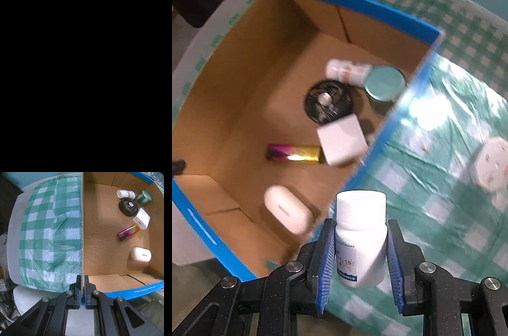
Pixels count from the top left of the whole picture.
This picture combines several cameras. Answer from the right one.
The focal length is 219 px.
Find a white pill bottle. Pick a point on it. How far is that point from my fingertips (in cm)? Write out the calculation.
Where the fingertips would meet: pixel (362, 231), depth ≈ 12.9 cm
White pill bottle: pixel (360, 242), depth ≈ 10.1 cm
Ahead = object depth - fingertip depth = 10.1 - 12.9 = -2.8 cm
Right of the fingertips ≈ -0.1 cm
Down from the fingertips ≈ -0.2 cm
Straight-line distance = sqrt(ahead^2 + right^2 + down^2) = sqrt((-2.8)^2 + (-0.1)^2 + (-0.2)^2) = 2.8 cm
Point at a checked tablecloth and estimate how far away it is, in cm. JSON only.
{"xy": [492, 225], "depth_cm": 24.5}
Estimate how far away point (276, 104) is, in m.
0.294
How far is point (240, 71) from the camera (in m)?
0.251
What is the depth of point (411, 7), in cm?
59.7
